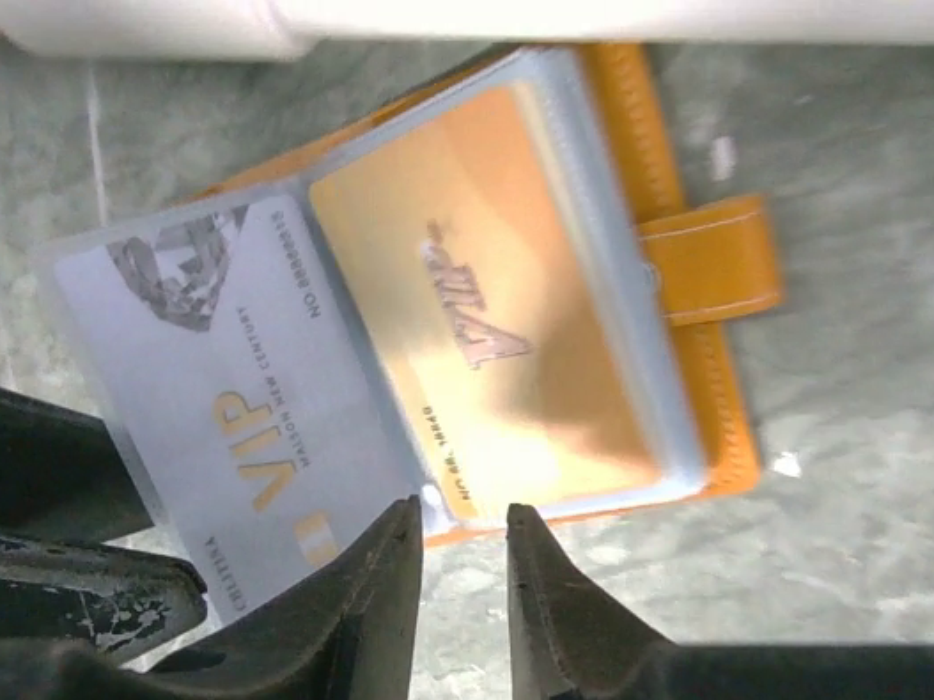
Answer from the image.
Work out how far the gold card seen at [447, 224] is from the silver-white VIP card seen at [264, 458]. Round it. Spell it out.
six centimetres
How far into the scene is the gold card seen at [447, 224], counting from the camera? Round it. Spell it out.
sixteen centimetres
What's the end-to-end length of the gold card seen at [447, 224]? Round it. Spell it out.
nine centimetres
